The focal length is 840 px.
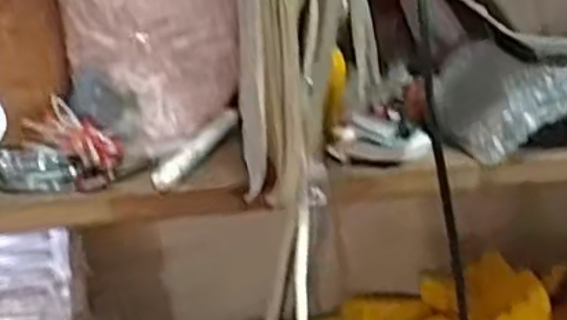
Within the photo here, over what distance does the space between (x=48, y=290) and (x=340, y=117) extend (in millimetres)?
205

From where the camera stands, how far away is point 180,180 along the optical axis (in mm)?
456

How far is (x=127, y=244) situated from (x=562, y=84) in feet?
1.290

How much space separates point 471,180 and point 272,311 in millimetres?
139

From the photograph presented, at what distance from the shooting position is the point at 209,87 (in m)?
0.529

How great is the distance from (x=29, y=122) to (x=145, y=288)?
260mm

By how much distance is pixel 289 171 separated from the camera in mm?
428

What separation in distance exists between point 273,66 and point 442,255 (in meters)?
0.394

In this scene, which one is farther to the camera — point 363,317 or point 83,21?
point 363,317

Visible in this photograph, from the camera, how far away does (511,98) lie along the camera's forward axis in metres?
0.483

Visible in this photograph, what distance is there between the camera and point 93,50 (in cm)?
51.6

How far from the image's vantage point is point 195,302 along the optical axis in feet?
2.404

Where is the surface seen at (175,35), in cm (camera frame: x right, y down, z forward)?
(-6.5, -7.5, 51.4)

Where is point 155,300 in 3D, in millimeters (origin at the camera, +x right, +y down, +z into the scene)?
(-112, 123, 734)

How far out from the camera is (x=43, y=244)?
1.689 feet

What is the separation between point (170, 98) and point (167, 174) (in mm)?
74

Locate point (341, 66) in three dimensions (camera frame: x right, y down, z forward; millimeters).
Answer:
(33, -53, 483)

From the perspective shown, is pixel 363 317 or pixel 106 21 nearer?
pixel 106 21

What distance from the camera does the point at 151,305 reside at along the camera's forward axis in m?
0.734

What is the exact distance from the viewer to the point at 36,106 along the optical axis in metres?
0.515
